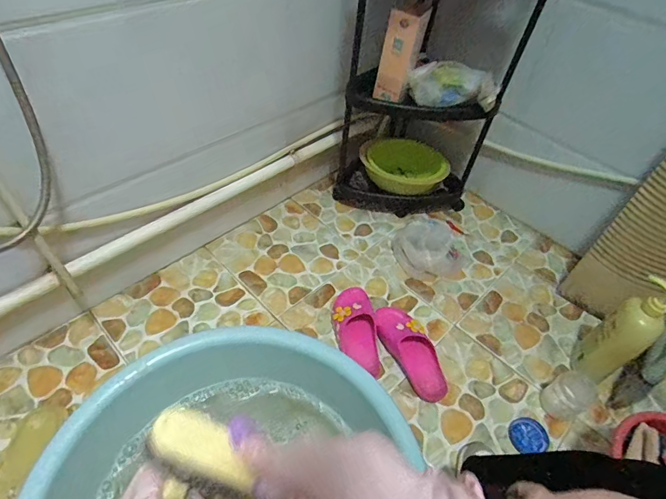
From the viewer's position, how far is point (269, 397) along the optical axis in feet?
2.043

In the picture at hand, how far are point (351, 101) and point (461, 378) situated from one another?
2.224 ft

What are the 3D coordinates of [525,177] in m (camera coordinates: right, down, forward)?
(0.542, -0.204, 1.163)

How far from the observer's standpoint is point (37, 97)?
2.421 feet

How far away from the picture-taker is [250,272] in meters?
1.045

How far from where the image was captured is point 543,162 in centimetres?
104.1

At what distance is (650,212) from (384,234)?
0.617 metres

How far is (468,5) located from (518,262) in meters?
0.637

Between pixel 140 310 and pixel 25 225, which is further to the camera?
pixel 140 310

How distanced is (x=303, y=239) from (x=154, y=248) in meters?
0.427

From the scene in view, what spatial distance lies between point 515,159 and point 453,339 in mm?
538

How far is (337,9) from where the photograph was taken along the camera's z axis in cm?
94.6

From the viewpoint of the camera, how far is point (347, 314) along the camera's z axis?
92.4cm

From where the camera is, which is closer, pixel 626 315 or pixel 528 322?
pixel 626 315

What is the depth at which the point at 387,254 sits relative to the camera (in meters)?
1.118

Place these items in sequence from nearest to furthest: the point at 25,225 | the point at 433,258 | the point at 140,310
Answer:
the point at 25,225 < the point at 140,310 < the point at 433,258

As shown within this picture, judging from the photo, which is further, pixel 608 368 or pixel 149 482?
pixel 608 368

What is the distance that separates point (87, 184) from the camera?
87.0cm

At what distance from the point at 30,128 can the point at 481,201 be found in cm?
110.9

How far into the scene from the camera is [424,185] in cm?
116.3

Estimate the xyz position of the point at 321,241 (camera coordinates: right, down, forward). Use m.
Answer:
(-0.032, -0.021, 1.130)

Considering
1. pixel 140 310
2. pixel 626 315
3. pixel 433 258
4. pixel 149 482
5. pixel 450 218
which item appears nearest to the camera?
pixel 149 482

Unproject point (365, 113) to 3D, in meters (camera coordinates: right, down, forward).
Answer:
(0.078, -0.328, 0.990)
